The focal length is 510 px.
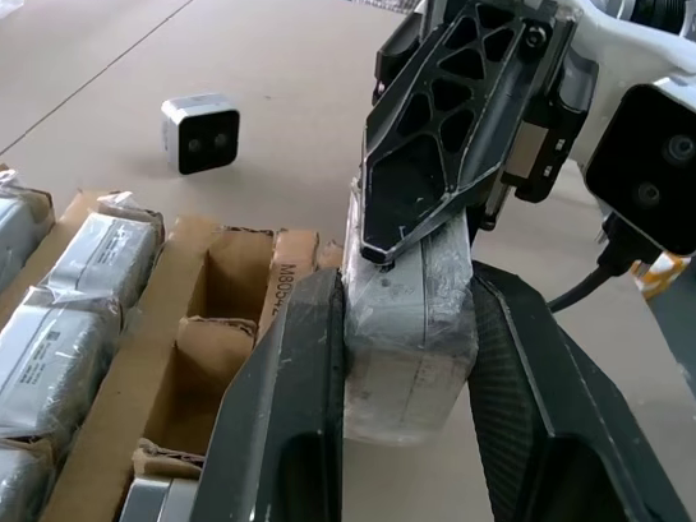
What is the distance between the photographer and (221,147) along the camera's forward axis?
27.7 cm

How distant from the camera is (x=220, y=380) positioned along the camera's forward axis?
0.558ft

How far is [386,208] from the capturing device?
0.088 metres

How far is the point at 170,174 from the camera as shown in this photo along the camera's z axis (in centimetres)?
27.3

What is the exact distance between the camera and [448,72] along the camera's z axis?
0.345ft

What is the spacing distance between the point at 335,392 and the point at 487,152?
0.182 feet

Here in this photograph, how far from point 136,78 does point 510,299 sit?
33.8 centimetres

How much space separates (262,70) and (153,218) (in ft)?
0.788

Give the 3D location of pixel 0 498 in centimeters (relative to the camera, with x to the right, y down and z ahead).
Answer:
(-7.7, 5.3, 11.2)

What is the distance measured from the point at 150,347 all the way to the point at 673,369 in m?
0.246

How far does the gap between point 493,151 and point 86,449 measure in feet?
0.415

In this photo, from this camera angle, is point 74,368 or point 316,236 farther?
point 316,236

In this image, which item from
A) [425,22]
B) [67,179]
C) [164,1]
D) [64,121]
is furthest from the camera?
[164,1]

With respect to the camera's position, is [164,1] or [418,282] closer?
[418,282]

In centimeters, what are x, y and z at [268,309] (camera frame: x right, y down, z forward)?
(-2.8, 1.7, 17.9)

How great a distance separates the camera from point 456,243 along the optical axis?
91 millimetres

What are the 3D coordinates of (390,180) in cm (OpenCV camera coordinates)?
(0.8, -1.5, 9.1)

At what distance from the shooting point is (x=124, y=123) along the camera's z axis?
0.977ft

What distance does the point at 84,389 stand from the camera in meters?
0.143

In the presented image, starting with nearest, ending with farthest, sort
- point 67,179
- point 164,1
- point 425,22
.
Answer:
point 425,22 < point 67,179 < point 164,1

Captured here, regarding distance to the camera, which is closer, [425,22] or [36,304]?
[425,22]

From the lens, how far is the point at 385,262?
0.278ft
